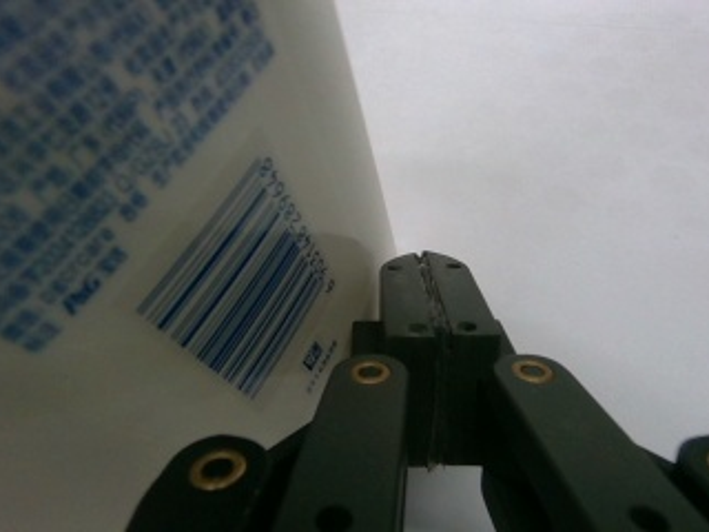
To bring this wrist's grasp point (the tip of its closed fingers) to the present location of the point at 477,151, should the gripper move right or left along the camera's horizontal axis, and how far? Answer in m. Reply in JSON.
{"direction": "right", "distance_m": 0.026}

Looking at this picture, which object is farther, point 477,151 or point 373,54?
point 373,54

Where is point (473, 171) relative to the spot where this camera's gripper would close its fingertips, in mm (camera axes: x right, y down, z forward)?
(23, -36, 39)

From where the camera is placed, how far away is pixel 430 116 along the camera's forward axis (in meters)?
0.167

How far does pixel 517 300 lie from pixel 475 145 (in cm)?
5.8

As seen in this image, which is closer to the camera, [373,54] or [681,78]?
[681,78]

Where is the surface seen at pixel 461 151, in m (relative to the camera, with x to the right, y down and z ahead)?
(0.035, -0.037, 0.156)

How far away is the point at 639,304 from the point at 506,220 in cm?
4.2

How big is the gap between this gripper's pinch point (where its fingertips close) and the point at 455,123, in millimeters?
78

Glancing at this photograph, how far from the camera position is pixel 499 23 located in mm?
188

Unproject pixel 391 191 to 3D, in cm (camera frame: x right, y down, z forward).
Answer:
(1.2, -2.4, 15.2)

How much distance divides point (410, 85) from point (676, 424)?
0.136 meters

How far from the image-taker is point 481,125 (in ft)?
0.526

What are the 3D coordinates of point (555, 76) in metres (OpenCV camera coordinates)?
(0.071, -0.067, 0.166)

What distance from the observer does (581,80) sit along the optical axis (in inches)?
6.39

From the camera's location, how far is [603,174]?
14.1cm

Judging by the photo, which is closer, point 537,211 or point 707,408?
point 707,408

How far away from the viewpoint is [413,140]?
0.532 feet

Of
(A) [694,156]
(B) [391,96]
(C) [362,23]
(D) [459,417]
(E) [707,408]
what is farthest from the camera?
(C) [362,23]

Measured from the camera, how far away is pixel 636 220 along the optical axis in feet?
0.427

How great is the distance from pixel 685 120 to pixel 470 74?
7.2 centimetres

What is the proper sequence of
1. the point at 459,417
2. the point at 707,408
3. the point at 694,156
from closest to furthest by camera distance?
the point at 459,417, the point at 707,408, the point at 694,156

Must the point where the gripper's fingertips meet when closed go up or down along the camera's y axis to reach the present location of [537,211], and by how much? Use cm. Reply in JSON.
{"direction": "up", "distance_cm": 2.2}

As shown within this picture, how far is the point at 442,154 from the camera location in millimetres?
157

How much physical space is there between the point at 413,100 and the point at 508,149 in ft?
0.136

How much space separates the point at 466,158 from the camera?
0.154m

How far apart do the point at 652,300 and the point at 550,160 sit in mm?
53
